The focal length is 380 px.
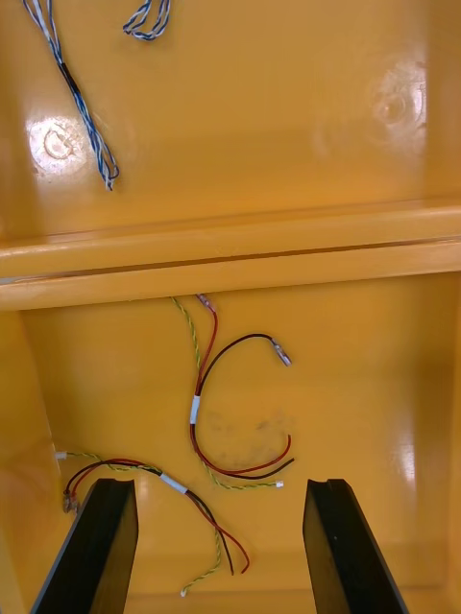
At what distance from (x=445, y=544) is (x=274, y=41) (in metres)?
0.39

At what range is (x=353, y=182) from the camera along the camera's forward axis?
23.9cm

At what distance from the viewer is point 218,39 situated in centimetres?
22.2

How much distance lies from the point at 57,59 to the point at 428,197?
0.24 meters

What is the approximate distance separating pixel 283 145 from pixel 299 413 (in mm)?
185

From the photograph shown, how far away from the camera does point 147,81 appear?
22.8 centimetres

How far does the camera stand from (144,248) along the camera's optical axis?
189 millimetres

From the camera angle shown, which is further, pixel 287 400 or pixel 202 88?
pixel 287 400

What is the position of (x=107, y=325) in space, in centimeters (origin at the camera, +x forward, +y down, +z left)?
(26.9, 1.4, 8.2)

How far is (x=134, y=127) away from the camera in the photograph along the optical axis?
0.772 ft

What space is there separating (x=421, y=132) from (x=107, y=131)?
0.639 feet

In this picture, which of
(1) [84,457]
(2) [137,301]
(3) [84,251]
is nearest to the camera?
(3) [84,251]

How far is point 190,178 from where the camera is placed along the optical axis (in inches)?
9.51

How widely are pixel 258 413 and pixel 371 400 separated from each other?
0.08 meters

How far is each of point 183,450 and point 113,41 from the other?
10.98 inches

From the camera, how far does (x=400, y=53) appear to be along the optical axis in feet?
0.72

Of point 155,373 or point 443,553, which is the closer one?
point 155,373

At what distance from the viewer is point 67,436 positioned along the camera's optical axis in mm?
290

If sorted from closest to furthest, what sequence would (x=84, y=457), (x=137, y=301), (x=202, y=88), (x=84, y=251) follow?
1. (x=84, y=251)
2. (x=202, y=88)
3. (x=137, y=301)
4. (x=84, y=457)

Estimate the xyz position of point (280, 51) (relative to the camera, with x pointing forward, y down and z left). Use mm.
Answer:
(222, -152, -35)

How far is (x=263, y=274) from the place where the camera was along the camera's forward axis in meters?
0.19

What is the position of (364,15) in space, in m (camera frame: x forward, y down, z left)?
(0.217, -0.168, -0.082)

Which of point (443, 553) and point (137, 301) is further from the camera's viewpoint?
point (443, 553)
